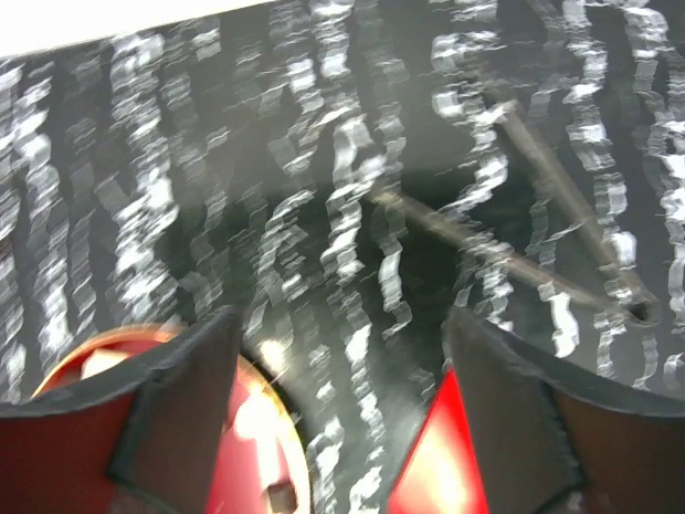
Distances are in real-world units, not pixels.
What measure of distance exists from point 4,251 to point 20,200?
5.8cm

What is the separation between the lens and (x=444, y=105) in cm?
39.3

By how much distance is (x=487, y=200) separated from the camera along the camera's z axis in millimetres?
381

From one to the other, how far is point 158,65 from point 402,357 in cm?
38.4

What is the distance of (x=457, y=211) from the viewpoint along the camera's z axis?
1.264 ft

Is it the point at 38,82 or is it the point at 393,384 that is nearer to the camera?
the point at 393,384

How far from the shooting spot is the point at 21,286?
18.23 inches

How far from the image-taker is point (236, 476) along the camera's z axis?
15.83 inches

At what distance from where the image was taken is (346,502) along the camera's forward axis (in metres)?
0.387

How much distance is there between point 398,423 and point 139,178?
351 mm

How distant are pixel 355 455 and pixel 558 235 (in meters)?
0.265

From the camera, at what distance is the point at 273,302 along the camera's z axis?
0.411m

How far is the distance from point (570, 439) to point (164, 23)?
1.712 feet

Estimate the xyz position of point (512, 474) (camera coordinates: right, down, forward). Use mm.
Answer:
(36, 47, 91)

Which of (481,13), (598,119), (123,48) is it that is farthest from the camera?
(123,48)

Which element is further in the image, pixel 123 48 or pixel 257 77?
pixel 123 48

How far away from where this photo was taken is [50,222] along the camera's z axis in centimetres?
46.2

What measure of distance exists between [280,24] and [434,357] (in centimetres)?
35.3

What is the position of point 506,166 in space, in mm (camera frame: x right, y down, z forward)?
(145, -80, 380)

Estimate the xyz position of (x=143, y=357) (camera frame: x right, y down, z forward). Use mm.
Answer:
(-46, 23, 99)

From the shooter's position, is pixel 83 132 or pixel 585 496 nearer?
pixel 585 496

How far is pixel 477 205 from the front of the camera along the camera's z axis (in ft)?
1.255

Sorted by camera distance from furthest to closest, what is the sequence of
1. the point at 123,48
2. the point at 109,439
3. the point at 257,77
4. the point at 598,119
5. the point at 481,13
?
the point at 123,48, the point at 257,77, the point at 481,13, the point at 598,119, the point at 109,439
